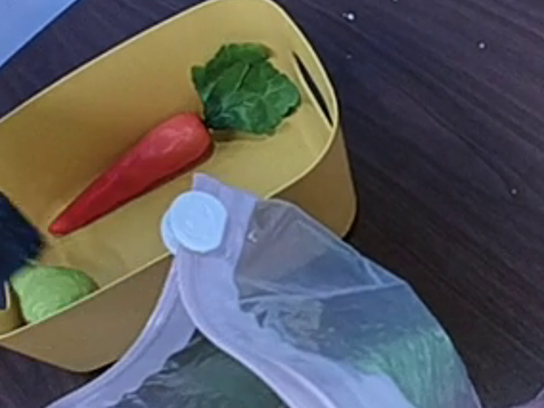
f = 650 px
The camera depth at the spot at pixel x=228, y=150 is 57 cm.
How much farther the spot at pixel x=408, y=29 is than the spot at pixel x=320, y=207 from the camera: 16 cm.
From where the picture was taken, the spot at pixel x=167, y=127 is about 56 cm away.
As for the spot at pixel x=418, y=184 and the spot at pixel x=495, y=305, the farther away is the spot at pixel x=418, y=184.
Measured point to point, the spot at pixel x=447, y=112 and the spot at pixel x=418, y=184 are 7 cm apart.
The image puts the spot at pixel x=447, y=112 at a depth of 52 cm.
